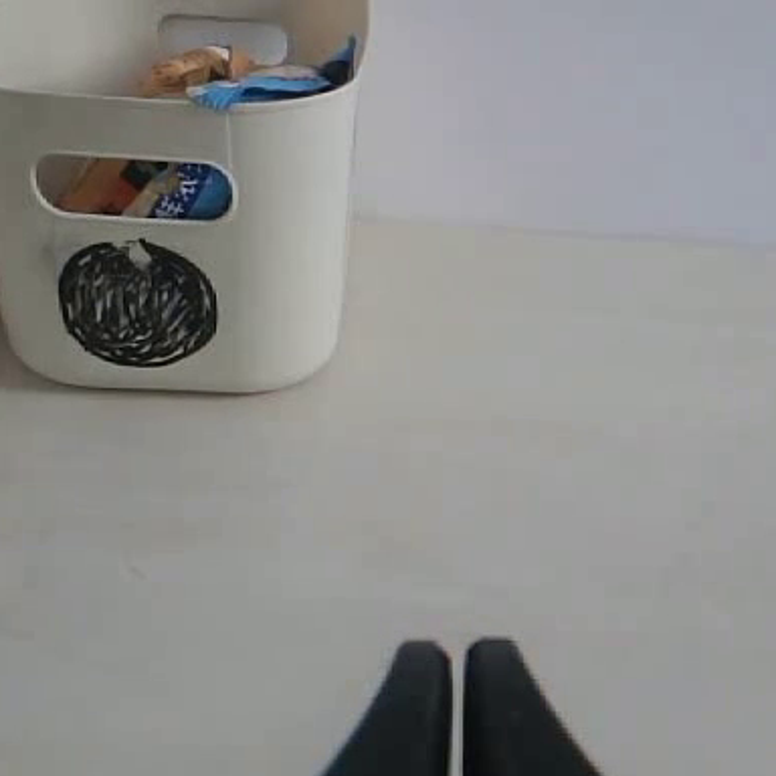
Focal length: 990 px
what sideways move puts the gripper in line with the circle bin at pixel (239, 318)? Left 10.0 cm.
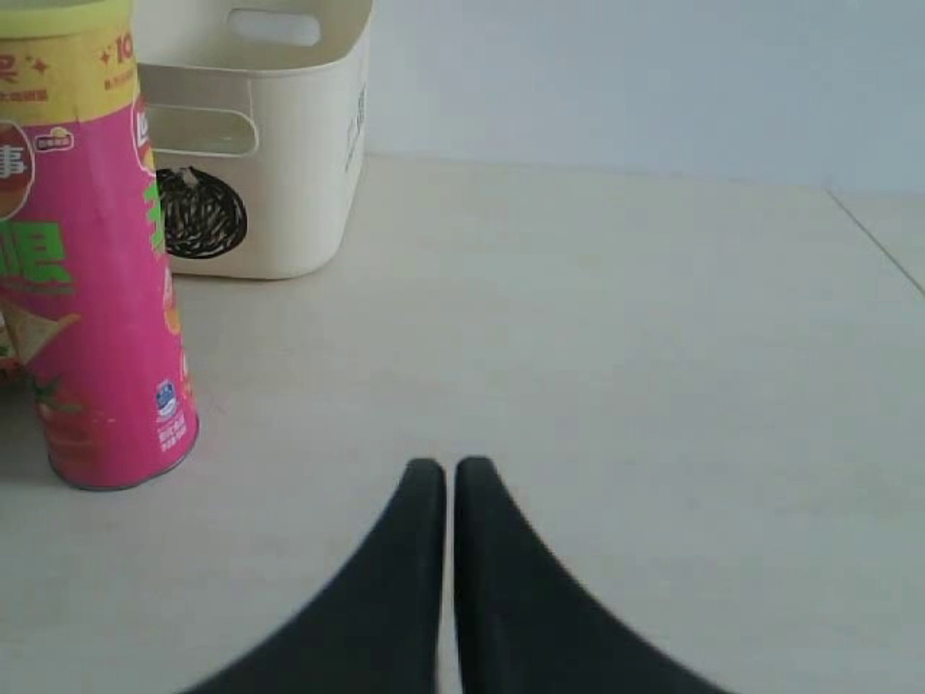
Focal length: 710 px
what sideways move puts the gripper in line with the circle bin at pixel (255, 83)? Left 10.6 cm.
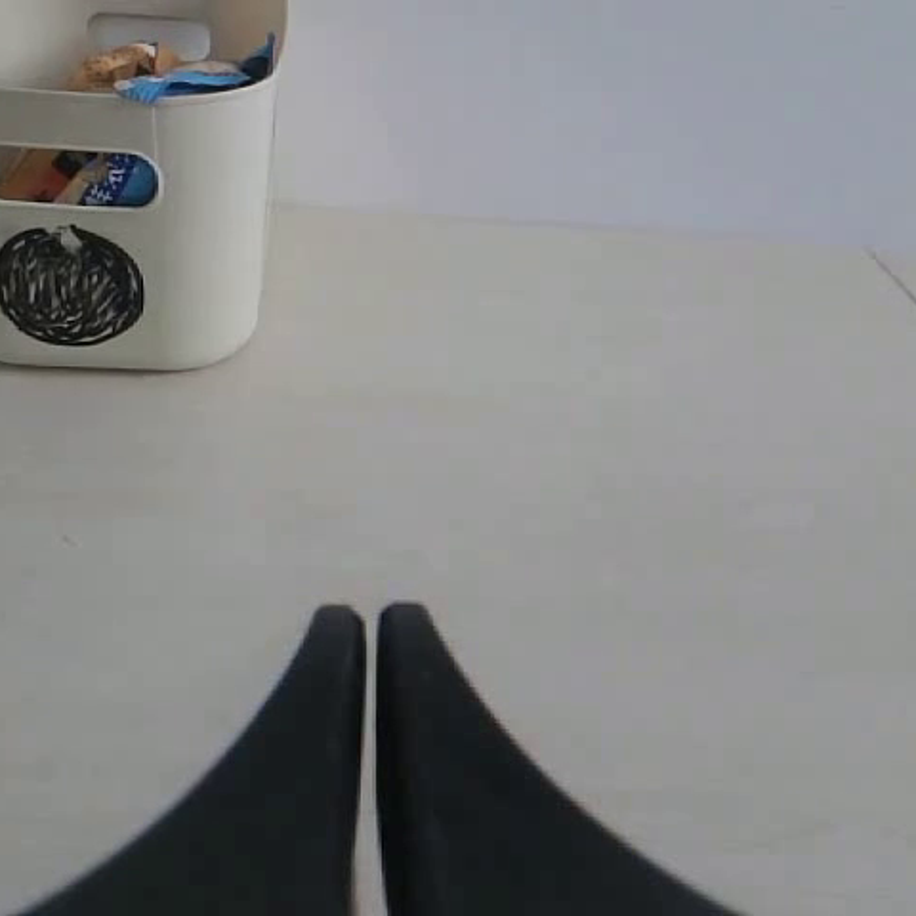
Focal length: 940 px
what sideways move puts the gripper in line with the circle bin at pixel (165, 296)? Left 10.0 cm.
